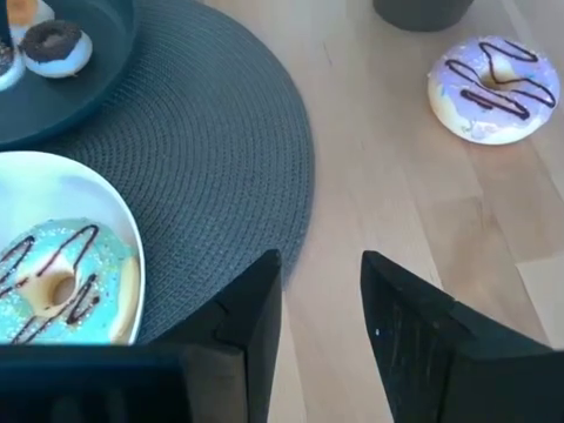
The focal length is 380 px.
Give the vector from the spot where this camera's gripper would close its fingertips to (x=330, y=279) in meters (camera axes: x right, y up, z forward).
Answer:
(0.017, -0.023, 0.123)

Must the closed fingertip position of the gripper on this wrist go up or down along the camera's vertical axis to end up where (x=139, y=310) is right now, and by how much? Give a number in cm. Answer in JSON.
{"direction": "down", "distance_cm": 3.5}

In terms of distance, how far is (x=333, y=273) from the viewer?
233 millimetres

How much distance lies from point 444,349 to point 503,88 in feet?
0.816

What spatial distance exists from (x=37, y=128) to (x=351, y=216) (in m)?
0.218

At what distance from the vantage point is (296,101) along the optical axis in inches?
11.28

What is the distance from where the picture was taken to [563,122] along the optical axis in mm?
265

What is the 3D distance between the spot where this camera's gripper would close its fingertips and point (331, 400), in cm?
12.9

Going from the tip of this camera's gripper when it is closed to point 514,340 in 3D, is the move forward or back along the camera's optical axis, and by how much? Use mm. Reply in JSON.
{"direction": "back", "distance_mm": 50}

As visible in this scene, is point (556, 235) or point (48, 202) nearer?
point (556, 235)

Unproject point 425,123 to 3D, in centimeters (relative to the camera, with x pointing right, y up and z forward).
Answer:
(10.4, 6.3, 27.2)

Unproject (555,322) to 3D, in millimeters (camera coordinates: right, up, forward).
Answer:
(156, -63, 213)

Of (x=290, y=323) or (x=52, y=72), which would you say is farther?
(x=52, y=72)

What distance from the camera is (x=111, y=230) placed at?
8.67 inches

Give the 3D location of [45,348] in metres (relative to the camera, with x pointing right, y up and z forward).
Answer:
(-0.022, -0.013, 0.035)

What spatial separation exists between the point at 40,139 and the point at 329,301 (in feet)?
0.736

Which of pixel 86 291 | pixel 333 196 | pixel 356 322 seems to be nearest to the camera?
pixel 86 291

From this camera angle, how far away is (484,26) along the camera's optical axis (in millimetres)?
307

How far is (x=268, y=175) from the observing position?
262 millimetres

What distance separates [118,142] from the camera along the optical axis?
281mm

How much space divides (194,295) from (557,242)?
0.740 feet

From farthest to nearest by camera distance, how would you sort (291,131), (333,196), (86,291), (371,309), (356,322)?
(291,131), (333,196), (356,322), (86,291), (371,309)

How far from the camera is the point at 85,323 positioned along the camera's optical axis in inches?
7.65

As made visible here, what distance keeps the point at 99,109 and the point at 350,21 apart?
21.6 cm

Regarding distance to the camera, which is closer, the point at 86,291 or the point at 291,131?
the point at 86,291

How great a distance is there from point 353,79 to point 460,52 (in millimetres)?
77

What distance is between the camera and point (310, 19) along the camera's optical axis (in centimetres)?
32.4
